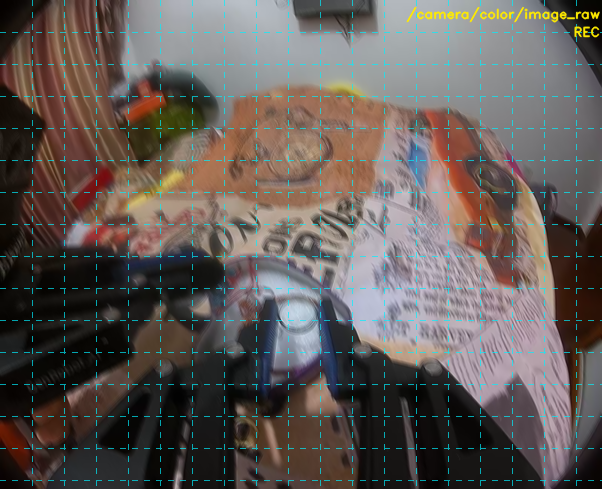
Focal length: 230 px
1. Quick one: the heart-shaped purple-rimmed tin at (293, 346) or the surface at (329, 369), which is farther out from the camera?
the heart-shaped purple-rimmed tin at (293, 346)
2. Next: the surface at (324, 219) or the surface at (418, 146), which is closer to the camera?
the surface at (324, 219)
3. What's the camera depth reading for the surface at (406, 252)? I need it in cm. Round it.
about 18 centimetres
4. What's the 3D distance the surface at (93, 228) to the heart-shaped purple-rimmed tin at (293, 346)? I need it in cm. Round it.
about 38 centimetres
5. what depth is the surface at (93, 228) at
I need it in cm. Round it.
about 28 centimetres
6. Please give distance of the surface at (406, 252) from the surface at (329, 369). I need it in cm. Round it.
about 14 centimetres
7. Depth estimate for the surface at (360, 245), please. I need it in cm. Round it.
about 19 centimetres
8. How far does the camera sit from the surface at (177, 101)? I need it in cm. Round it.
about 117 centimetres
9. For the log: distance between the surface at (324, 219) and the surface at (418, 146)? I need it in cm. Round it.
about 36 centimetres
